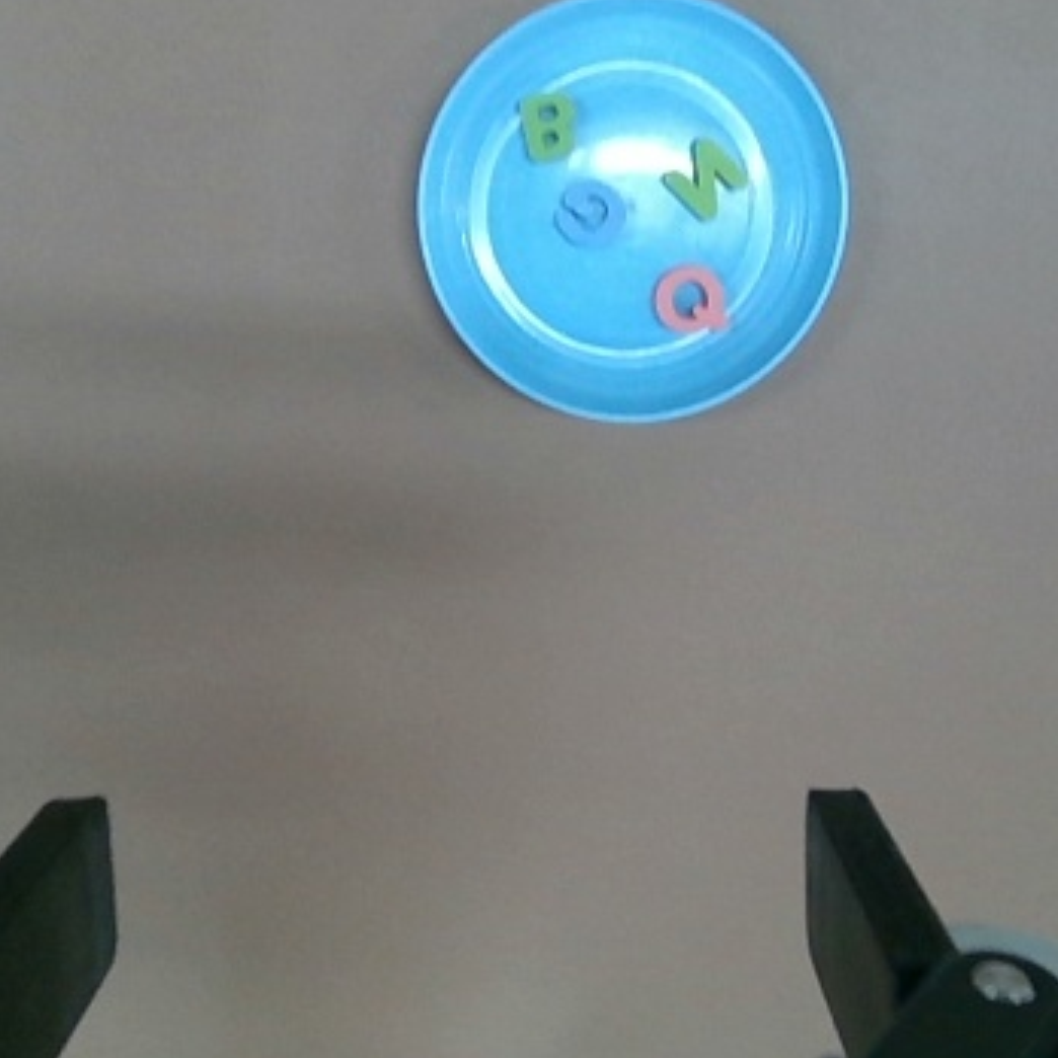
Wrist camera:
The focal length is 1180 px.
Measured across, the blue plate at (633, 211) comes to 20 cm.
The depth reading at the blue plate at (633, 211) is 56 cm.
